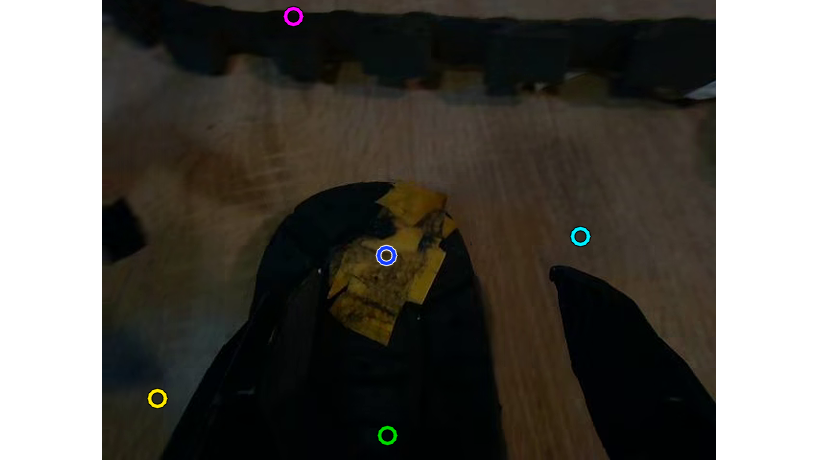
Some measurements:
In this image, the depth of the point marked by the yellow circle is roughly 13 centimeters.
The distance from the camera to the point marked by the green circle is 10 centimeters.
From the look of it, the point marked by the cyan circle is 15 centimeters from the camera.
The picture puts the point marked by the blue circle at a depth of 12 centimeters.
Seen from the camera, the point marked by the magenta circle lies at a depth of 17 centimeters.
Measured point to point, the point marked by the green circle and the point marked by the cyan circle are 10 centimeters apart.
